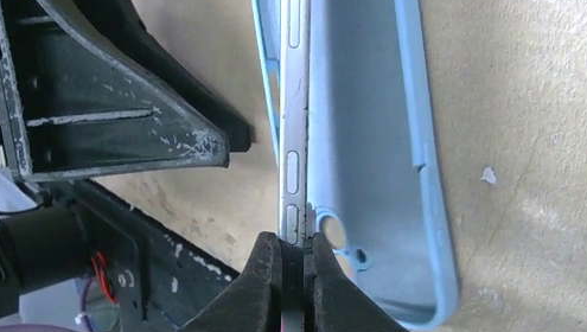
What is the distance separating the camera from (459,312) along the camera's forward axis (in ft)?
0.62

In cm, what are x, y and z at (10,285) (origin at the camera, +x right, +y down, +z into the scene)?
(-20.0, 8.4, 36.0)

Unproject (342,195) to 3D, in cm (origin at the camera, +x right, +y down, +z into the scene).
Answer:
(2.1, 1.3, 21.9)

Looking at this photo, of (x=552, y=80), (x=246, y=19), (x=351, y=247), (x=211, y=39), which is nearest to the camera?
(x=552, y=80)

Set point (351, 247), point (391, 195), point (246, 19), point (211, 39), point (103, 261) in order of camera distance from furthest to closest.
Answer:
point (103, 261), point (211, 39), point (246, 19), point (351, 247), point (391, 195)

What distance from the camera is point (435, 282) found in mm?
186

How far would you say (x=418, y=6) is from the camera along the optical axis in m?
0.18

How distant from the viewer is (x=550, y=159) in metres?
0.15

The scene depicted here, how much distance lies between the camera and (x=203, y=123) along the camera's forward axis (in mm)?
210

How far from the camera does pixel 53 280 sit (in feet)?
1.31

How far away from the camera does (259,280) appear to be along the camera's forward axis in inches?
4.06

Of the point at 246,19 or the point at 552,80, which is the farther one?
the point at 246,19

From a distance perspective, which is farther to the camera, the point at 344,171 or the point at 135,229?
the point at 135,229

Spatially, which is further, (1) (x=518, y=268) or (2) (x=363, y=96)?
(2) (x=363, y=96)

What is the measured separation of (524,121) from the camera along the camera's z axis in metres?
0.16

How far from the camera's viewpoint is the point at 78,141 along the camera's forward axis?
0.21 m

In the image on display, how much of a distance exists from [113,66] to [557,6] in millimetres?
160

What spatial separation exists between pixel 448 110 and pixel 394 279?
0.242 feet

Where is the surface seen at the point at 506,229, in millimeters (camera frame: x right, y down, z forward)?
(71, 21, 169)

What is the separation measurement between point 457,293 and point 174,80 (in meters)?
0.16

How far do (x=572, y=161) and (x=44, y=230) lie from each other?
0.37 meters

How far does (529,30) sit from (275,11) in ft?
0.36

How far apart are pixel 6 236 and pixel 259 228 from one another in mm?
222
